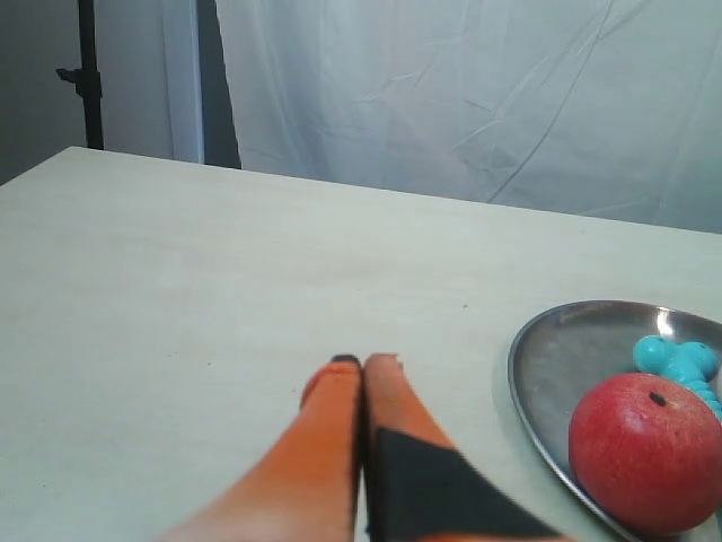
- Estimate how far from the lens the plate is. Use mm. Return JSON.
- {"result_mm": 424}
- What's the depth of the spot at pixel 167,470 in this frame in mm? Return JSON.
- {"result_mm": 312}
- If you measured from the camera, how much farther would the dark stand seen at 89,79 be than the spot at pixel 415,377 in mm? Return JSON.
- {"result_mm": 343}
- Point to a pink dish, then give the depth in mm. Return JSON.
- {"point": null, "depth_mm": null}
